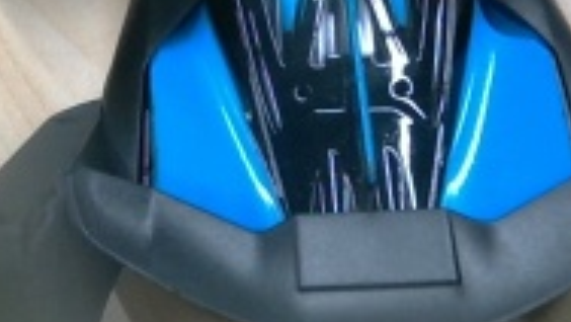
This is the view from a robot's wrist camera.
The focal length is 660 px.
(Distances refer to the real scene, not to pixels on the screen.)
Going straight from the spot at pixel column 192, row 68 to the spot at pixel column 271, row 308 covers 3 centimetres.
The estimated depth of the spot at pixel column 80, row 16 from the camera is 13 centimetres.
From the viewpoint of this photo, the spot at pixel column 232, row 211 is 7 centimetres away.
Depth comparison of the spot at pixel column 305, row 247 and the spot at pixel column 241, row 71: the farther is the spot at pixel column 241, row 71.
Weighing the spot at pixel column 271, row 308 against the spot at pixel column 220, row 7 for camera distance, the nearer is the spot at pixel column 271, row 308.
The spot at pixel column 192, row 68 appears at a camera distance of 8 centimetres.
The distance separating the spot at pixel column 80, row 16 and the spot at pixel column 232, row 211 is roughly 7 centimetres.
